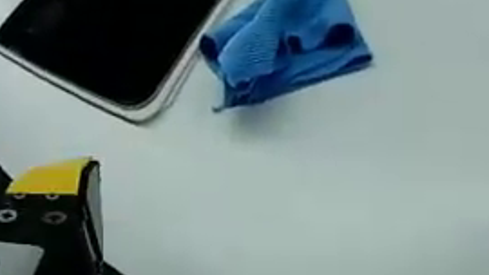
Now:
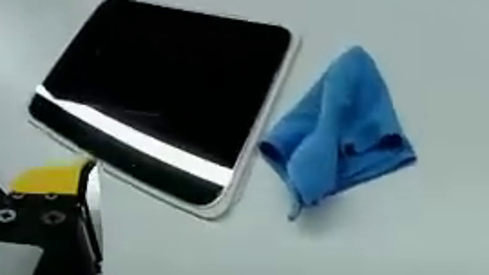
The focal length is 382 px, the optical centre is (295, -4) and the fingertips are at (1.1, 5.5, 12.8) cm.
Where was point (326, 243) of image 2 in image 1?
[260, 146]
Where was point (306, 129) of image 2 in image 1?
[246, 20]
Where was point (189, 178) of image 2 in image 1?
[124, 81]
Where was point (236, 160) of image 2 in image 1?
[173, 63]
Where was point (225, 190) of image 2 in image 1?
[158, 92]
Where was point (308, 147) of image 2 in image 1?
[243, 33]
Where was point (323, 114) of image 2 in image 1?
[266, 5]
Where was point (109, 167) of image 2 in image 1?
[55, 78]
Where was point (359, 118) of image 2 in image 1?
[309, 16]
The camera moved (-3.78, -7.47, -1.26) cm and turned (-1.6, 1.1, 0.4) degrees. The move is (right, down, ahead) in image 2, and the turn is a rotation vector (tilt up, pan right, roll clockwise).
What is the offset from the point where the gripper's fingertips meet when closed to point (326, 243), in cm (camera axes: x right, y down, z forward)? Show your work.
In image 1: (260, 146)
Lens distortion: too large to triangulate
Depth: about 19.1 cm
Right of the camera: about 1.9 cm
Down from the camera: about 14.6 cm
Offset = (right, down, depth) - fingertips = (1.9, 14.6, 19.1) - (1.1, 5.5, 12.8) = (0.8, 9.1, 6.3) cm
Between the fingers? no
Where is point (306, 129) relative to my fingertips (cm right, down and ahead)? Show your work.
In image 1: (246, 20)
Lens distortion: small
Without the rotation = (246, 20) rotated by (1.6, -1.1, -0.4) degrees = (239, 10)
Parallax in y = 10 - 129 = -119 px
Pixels from centre = 10 - (-4) = 14 px
Depth = (focal length * move down - pixels from centre * move ahead) / parallax = (382 * (-7.47) - 14 * (-1.26)) / (-119) = (-2853.54 - (-17.64)) / (-119) = -2835.9 / (-119) = 23.8 cm
Right of the camera: about 0.8 cm
Down from the camera: about 8.7 cm
Offset = (right, down, depth) - fingertips = (0.8, 8.7, 23.8) - (1.1, 5.5, 12.8) = (-0.3, 3.2, 11.0) cm
Between the fingers? no
